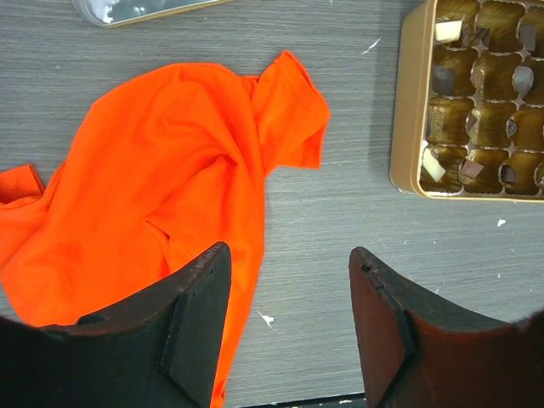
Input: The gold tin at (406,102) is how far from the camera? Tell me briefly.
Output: Its depth is about 13 inches.
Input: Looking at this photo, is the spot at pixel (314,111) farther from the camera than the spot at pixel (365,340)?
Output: yes
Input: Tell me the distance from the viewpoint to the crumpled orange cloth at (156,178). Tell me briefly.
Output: Maybe 13 inches.
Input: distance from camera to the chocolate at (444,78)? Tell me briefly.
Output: Close to 13 inches.
